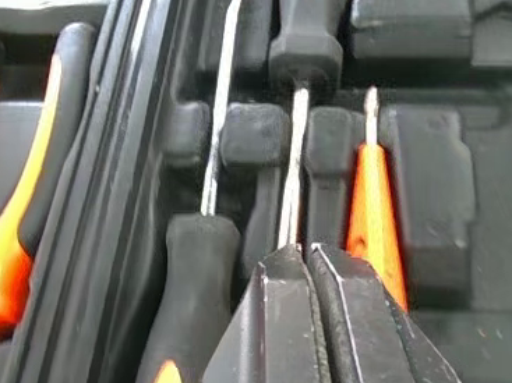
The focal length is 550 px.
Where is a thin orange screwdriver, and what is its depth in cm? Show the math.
Location: (374, 215)
Endpoints: (350, 204), (393, 199)
Apparent size = sqrt((393 - 350)^2 + (204 - 199)^2) = 43 px
Real size ≈ 1.1 cm
Depth = focal length * real size / apparent size = 550 * 1.1 / 43 = 14.1 cm
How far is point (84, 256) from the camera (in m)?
0.133
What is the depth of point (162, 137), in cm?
15.1
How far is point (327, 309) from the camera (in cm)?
8.5
